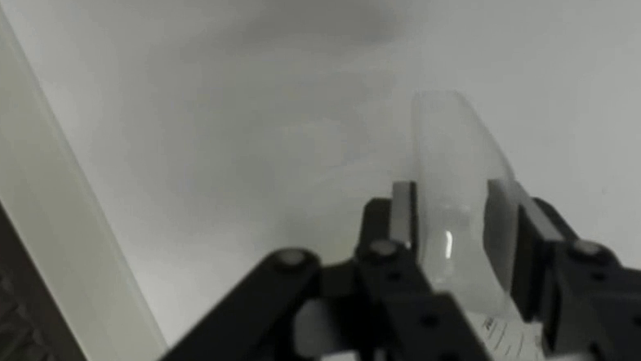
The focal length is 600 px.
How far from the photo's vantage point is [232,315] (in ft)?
0.349

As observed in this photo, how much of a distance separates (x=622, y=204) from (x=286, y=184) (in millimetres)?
127

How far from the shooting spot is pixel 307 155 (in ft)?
0.757

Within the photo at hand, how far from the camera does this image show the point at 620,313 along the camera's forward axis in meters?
0.099

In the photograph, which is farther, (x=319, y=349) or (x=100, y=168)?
(x=100, y=168)

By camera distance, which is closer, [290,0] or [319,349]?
[319,349]

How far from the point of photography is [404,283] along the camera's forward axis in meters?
0.116

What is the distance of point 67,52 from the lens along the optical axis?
0.229 meters

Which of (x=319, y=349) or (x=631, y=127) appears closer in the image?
(x=319, y=349)

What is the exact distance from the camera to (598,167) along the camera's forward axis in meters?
0.215

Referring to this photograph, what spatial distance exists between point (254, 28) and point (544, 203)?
4.66 inches

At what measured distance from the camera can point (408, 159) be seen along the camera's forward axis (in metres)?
0.224

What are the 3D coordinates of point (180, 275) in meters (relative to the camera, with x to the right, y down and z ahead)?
(-0.060, 0.041, 0.261)

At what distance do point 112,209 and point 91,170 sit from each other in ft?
0.060

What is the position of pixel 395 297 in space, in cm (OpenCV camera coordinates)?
(1.3, 2.0, 10.5)

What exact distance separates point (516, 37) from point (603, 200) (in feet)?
0.232

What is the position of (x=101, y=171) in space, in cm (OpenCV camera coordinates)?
(-8.8, -0.4, 24.6)

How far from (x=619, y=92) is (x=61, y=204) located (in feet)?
0.681

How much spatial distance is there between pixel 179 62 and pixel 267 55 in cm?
3.4

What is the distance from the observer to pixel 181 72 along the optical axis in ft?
0.741

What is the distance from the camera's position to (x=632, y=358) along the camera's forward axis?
0.290ft
